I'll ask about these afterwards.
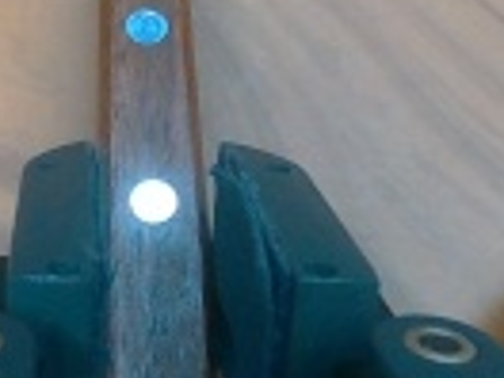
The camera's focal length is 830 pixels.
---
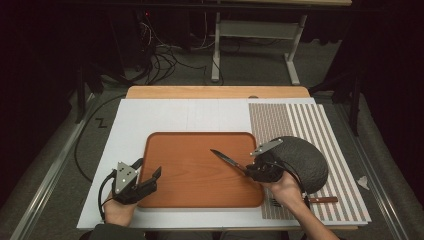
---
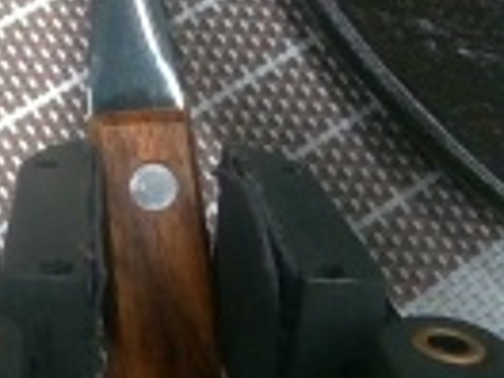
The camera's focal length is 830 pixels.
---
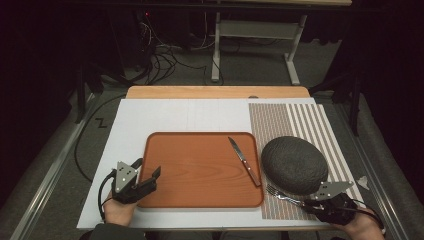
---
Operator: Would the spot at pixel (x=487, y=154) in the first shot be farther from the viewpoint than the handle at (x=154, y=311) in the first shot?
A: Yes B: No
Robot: A
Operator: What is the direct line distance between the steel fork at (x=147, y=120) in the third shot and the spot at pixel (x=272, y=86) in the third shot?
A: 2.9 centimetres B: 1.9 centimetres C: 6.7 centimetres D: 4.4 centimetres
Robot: A
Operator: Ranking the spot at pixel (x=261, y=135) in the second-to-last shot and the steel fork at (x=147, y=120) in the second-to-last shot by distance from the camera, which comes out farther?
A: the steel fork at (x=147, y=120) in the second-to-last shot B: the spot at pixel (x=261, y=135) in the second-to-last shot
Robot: B
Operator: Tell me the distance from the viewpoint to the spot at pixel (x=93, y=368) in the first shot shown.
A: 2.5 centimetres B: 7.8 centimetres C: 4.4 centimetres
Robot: B
